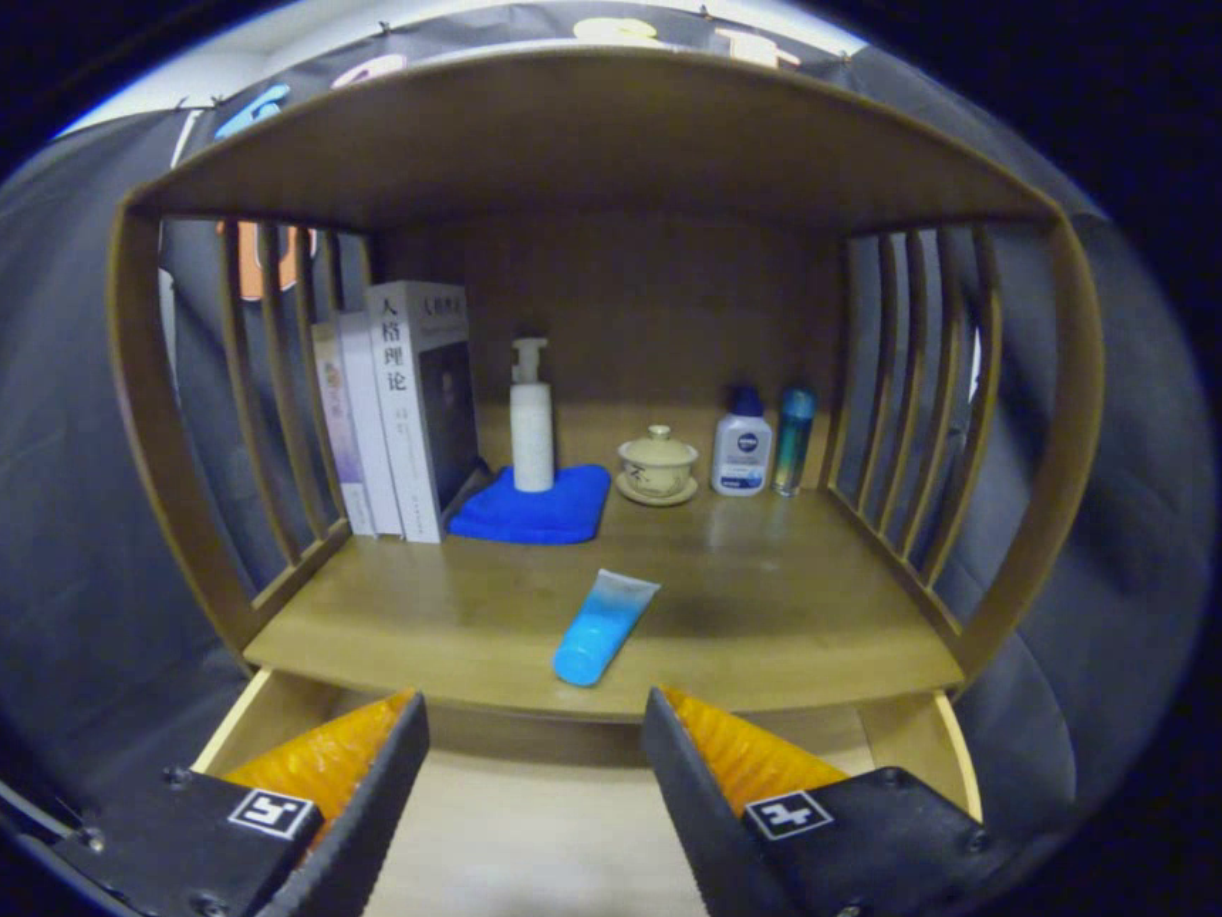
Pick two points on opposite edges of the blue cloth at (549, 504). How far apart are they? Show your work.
True span ≈ 13.5 cm
Edge pixels: (465, 504), (604, 504)
Span in the image = 604 − 465 = 139 px
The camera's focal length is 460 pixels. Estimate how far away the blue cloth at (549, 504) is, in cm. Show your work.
Depth = focal length × true span ÷ span in the image = 460 × 13.5 ÷ 139 = 44.7 cm
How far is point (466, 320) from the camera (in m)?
0.449
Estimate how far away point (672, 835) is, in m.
0.238
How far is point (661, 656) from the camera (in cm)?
27.3
